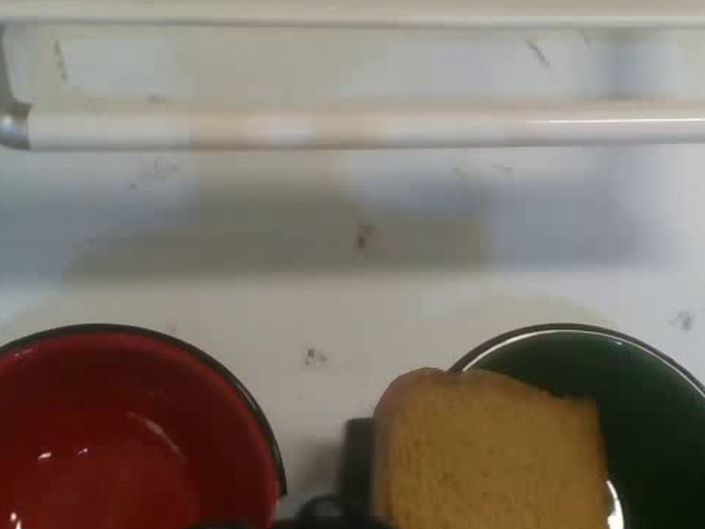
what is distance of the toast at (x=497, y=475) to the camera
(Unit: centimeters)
In camera coordinates, the toast at (x=497, y=475) has a depth of 34.0 cm.
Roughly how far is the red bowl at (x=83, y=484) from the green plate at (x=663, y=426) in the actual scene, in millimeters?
The straight-line distance between the red bowl at (x=83, y=484) and the green plate at (x=663, y=426) is 266 mm.
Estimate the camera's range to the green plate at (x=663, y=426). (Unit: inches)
The green plate at (x=663, y=426) sits 15.8 in from the camera.
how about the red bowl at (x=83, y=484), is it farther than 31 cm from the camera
yes
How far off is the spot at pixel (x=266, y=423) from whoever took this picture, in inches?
The camera sees the spot at pixel (x=266, y=423) at a depth of 14.3 in.
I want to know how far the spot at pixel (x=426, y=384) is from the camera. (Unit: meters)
Relative to the camera, the spot at pixel (x=426, y=384) sits at a depth of 0.345 m.
